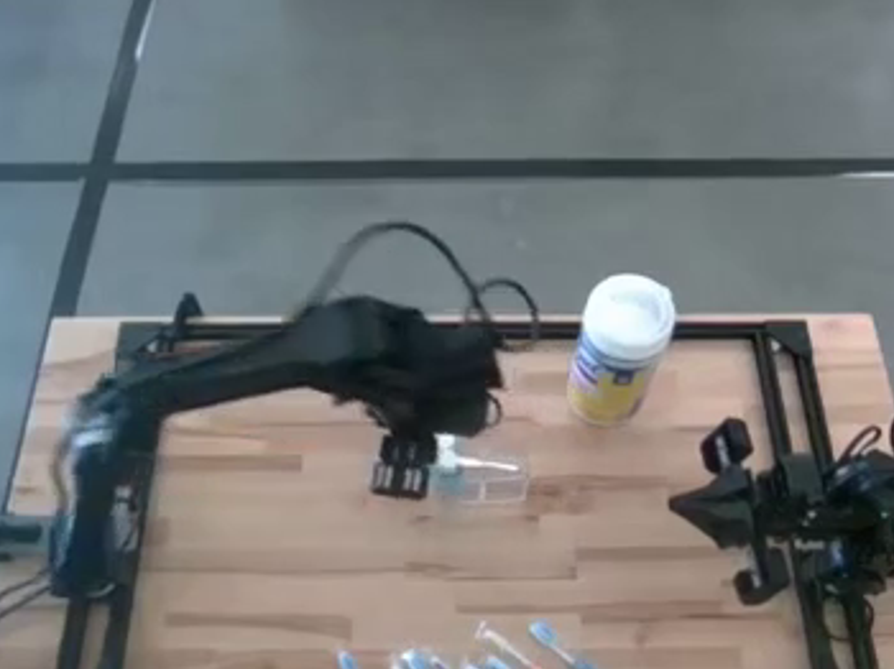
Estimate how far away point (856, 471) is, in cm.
78.9
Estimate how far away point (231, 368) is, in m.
0.660
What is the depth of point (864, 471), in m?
0.777
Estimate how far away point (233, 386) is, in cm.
66.8
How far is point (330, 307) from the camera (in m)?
0.662
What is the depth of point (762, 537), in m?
0.800
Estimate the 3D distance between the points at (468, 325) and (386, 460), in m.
0.187
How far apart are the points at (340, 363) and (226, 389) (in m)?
0.101
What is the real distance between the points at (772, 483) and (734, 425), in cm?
7.3
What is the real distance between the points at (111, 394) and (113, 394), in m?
0.004
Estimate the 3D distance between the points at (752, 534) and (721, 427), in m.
0.122
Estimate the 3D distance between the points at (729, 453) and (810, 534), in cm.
11.5
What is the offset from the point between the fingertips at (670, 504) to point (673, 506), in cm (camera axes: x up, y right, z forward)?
-0.2, 0.2, -0.4
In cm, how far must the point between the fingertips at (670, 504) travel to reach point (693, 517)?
2.8
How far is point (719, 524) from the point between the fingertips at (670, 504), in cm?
6.0
